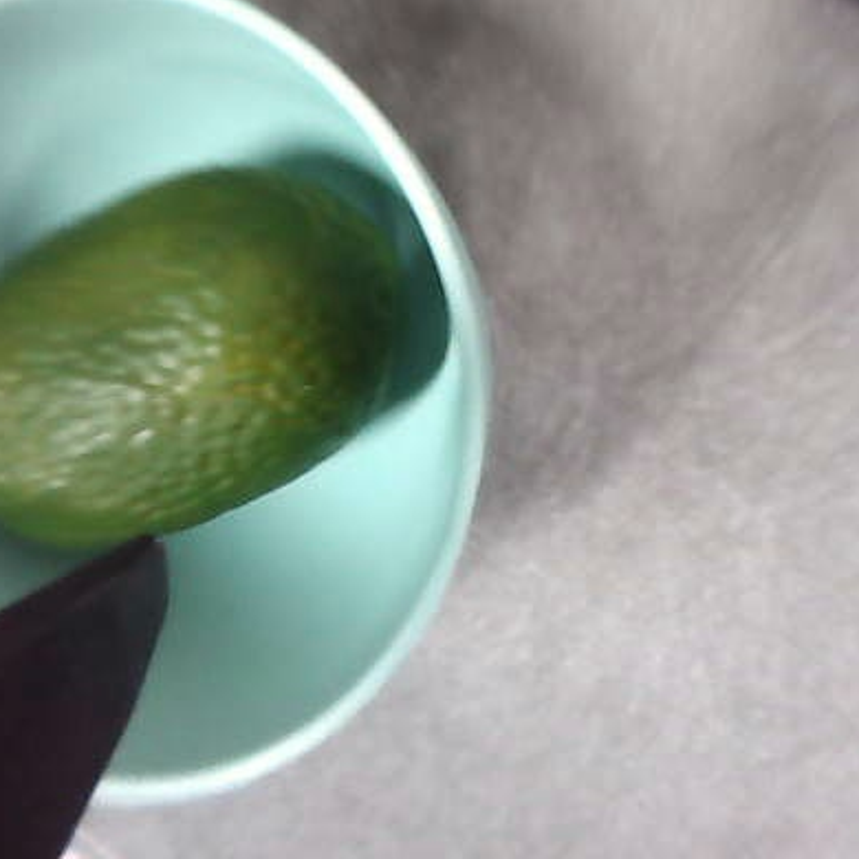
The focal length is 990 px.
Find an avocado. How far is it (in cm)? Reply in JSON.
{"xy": [164, 379], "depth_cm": 13.8}
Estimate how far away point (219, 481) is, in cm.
14.4
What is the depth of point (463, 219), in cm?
18.8
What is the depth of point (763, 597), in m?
0.182
